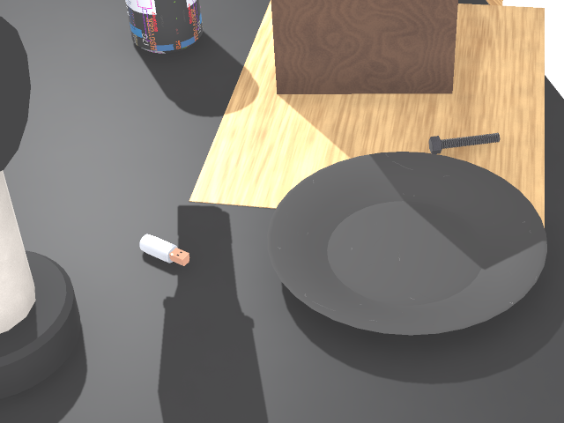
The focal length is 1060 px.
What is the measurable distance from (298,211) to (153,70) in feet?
0.86

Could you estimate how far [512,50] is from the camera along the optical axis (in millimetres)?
957

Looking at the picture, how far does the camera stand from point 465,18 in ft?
3.30

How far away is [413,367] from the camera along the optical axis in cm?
67.1

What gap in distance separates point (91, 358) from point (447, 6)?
0.40 metres

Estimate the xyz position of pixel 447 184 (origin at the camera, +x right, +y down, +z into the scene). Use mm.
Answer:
(124, -20, 793)

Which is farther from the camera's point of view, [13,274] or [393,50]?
[393,50]

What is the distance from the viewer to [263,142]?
2.843 ft

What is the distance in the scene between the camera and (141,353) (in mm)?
693

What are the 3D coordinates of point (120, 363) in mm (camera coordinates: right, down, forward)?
(-105, 98, 687)

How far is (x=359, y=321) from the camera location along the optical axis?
26.77 inches

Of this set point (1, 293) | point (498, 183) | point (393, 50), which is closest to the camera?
point (1, 293)

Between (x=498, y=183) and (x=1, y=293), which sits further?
(x=498, y=183)

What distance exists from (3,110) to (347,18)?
36.5cm

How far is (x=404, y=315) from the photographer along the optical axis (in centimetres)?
69.2

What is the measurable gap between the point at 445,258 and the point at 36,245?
0.30 meters

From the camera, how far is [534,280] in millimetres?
697
